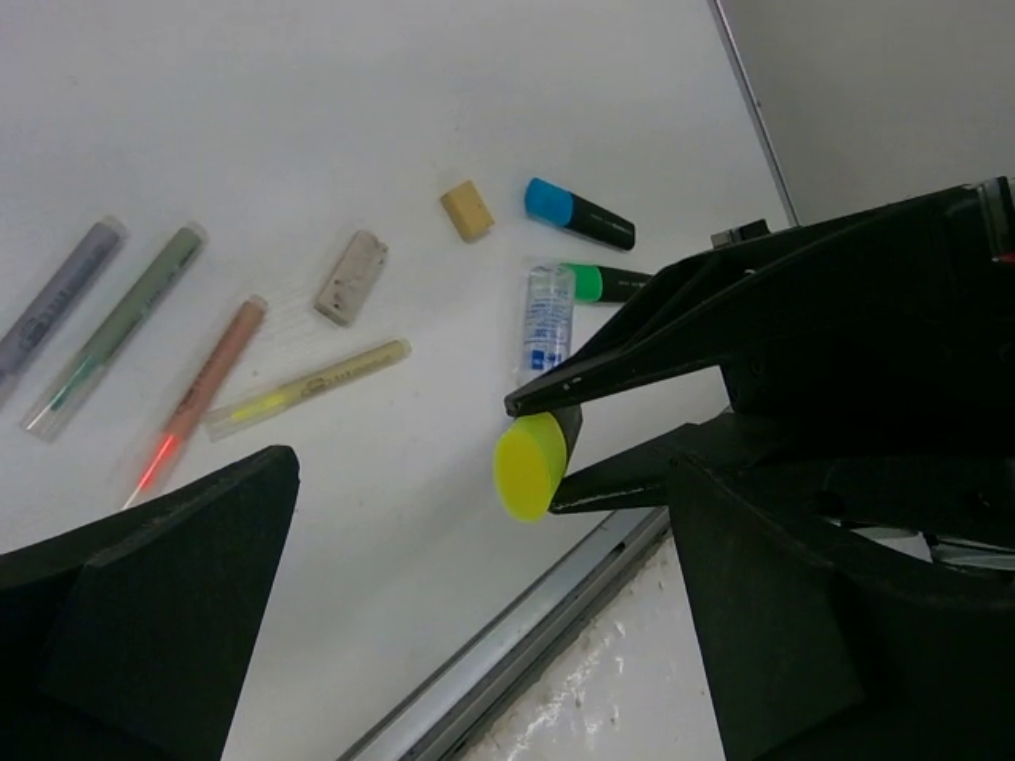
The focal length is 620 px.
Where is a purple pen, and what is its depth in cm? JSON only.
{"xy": [65, 289], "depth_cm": 26.3}
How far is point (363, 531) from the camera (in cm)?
33.6
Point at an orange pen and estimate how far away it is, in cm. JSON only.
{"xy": [195, 403], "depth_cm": 28.8}
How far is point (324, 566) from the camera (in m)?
0.320
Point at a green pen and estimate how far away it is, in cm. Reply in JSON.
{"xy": [83, 373], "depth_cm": 26.5}
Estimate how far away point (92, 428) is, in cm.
26.8
